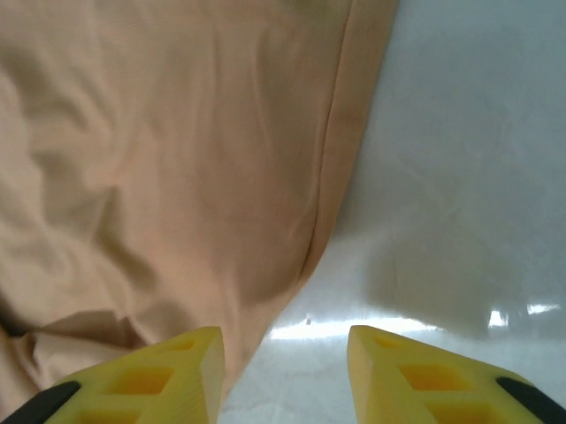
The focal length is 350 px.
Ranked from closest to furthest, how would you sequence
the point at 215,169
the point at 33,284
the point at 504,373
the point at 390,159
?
the point at 504,373
the point at 390,159
the point at 215,169
the point at 33,284

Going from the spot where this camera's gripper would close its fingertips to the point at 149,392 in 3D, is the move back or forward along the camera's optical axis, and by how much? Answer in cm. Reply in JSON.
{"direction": "back", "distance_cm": 2.0}

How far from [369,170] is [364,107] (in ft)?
0.052

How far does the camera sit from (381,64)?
82 mm

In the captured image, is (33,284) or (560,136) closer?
(560,136)

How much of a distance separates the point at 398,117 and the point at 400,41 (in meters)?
0.017

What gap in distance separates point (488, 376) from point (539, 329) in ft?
0.118

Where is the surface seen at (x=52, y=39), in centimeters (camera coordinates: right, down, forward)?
(-7.7, -5.9, 11.7)

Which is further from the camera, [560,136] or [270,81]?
[270,81]

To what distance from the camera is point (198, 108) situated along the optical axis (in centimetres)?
10.4

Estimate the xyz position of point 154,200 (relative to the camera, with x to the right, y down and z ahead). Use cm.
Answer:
(-4.4, -0.5, 12.3)

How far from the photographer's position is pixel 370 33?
3.15 inches

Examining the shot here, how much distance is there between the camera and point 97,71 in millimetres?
114

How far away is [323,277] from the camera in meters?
0.106

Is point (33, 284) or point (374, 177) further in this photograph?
point (33, 284)

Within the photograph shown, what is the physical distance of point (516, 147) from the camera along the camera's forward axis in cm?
7.7

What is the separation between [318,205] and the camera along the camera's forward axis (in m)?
0.098

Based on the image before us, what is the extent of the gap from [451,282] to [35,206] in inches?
6.47

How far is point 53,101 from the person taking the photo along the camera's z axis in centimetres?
12.6

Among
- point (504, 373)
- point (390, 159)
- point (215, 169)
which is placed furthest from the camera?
point (215, 169)

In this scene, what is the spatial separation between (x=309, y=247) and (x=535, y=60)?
69 millimetres

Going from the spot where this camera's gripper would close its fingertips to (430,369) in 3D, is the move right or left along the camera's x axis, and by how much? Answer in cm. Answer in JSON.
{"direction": "right", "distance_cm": 2.9}

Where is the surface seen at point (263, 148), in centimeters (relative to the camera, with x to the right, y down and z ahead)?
(-0.5, -1.9, 10.0)

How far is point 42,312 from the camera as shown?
0.175 meters

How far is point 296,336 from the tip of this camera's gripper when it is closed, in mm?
26

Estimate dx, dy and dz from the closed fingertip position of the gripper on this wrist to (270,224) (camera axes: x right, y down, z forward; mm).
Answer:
(-4, -32, 14)

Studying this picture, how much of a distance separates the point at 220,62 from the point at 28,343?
0.558ft
